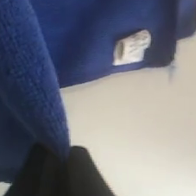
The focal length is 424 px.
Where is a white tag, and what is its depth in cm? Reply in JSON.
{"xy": [130, 46], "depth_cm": 27.8}
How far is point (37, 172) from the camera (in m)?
0.097
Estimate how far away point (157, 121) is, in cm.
30.3
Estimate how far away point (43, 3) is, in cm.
24.0
